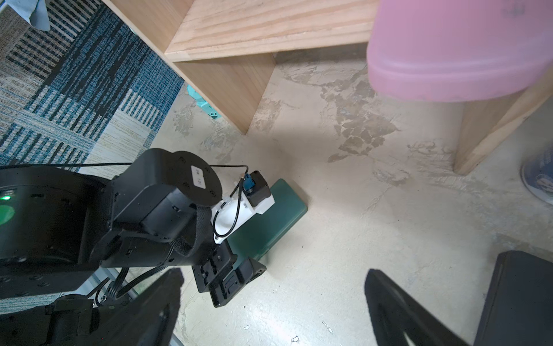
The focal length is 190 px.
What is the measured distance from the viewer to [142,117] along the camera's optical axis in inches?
25.39

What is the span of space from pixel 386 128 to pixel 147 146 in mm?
716

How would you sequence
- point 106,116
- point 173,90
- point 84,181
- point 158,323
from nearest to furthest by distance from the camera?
1. point 158,323
2. point 84,181
3. point 106,116
4. point 173,90

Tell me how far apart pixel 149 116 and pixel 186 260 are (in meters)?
0.602

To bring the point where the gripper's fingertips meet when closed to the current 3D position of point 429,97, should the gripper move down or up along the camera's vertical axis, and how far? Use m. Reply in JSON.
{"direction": "up", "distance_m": 0.086}

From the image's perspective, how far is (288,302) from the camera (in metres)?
0.292

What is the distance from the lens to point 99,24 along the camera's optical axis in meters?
0.518

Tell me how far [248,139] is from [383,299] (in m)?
0.399

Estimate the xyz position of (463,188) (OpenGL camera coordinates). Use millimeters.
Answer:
(249, -21, -253)

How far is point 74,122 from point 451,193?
32.27 inches

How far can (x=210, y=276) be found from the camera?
0.241 metres

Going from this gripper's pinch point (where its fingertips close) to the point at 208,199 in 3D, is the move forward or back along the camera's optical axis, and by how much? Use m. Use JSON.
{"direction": "forward", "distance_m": 0.076}

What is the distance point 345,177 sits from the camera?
324 mm

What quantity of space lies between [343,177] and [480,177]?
167mm

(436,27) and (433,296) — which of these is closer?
(436,27)

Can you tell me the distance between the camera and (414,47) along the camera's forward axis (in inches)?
3.76

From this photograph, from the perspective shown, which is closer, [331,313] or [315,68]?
[331,313]

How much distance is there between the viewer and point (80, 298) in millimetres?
345

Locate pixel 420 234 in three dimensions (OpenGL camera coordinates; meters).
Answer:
(0.194, -0.077, -0.255)

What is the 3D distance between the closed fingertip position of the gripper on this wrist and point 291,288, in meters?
0.235

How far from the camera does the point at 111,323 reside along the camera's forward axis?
0.063 metres

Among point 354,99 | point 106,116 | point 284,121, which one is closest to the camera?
point 354,99

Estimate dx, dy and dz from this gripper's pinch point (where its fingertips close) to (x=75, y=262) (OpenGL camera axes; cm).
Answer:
(-14.1, -1.0, -4.3)

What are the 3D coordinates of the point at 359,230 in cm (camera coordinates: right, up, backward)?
(12.8, -8.1, -28.6)

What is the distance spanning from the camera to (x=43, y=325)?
28.1 centimetres

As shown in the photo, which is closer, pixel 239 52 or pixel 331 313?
pixel 239 52

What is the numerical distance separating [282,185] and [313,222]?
0.264ft
